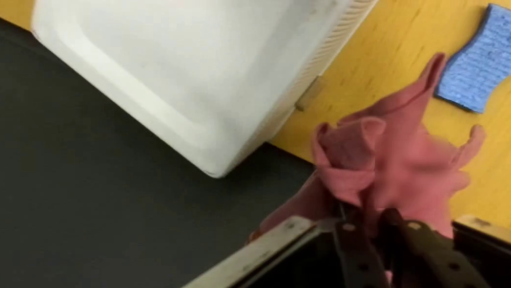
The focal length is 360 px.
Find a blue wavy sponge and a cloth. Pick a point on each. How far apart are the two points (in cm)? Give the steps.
Blue wavy sponge: pixel (492, 58), depth ≈ 41.9 cm
Cloth: pixel (414, 166), depth ≈ 16.1 cm
Gap across the image ≈ 21.8 cm
Depth gap = 41.9 - 16.1 = 25.8 cm
Total distance = √(gap across the image² + depth gap²) = √(21.8² + 25.8²) = 33.8 cm
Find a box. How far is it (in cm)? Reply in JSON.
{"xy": [184, 64], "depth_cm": 37.1}
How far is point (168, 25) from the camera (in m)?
0.358
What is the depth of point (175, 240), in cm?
64.3
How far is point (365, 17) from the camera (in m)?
0.449
